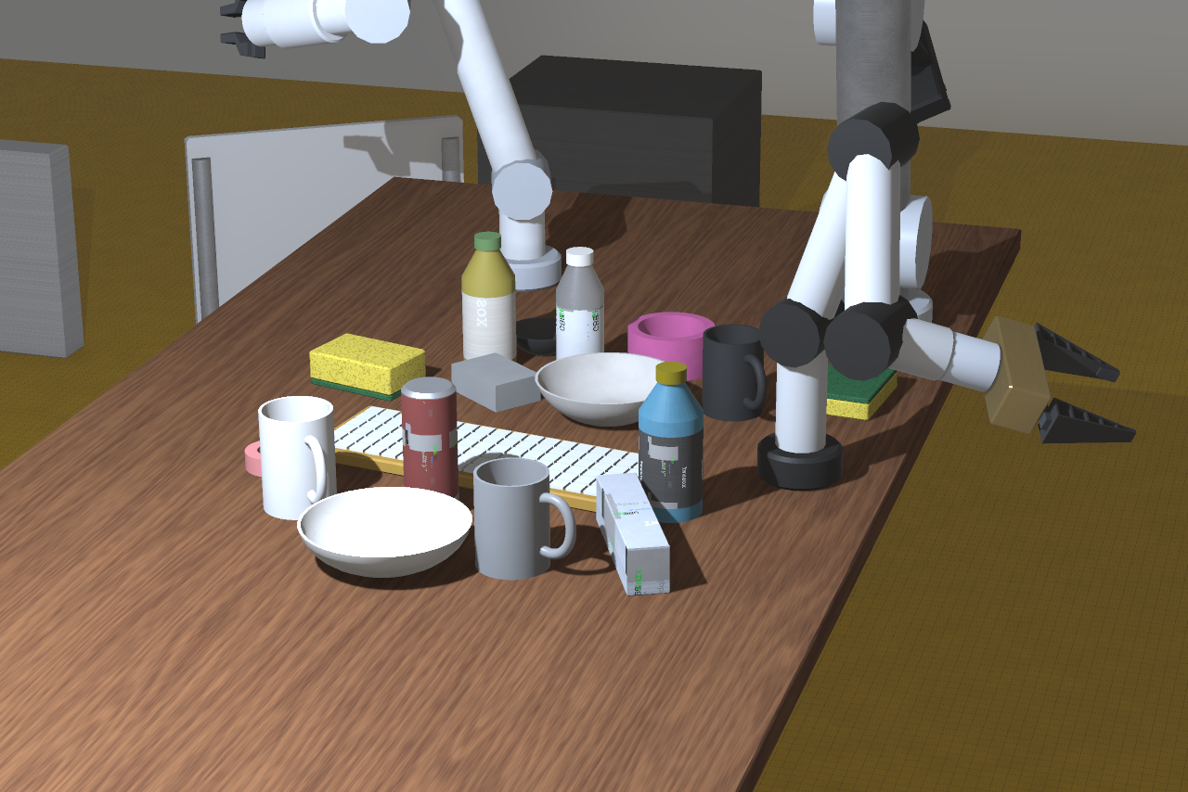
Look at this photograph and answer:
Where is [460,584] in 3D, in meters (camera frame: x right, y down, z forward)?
(-0.122, 0.174, 2.382)

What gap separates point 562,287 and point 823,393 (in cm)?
38.8

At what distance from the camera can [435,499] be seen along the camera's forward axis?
2478 millimetres

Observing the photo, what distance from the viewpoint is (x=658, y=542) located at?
2352 mm

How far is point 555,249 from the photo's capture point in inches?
126.12

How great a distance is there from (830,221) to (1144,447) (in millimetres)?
2597

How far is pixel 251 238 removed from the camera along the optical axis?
3.908m

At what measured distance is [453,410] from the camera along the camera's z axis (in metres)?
2.484

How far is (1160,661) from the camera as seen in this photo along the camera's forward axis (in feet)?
13.441

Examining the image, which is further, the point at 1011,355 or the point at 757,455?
the point at 757,455

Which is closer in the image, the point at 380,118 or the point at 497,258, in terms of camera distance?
the point at 497,258

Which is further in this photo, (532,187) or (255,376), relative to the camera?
(532,187)

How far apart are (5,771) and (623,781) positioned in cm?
49.2

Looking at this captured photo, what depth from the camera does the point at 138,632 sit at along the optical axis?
229.3cm

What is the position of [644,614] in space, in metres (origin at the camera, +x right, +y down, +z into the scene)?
(0.045, 0.196, 2.322)

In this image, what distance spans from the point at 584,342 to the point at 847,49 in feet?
1.422

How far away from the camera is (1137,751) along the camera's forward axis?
3.825m
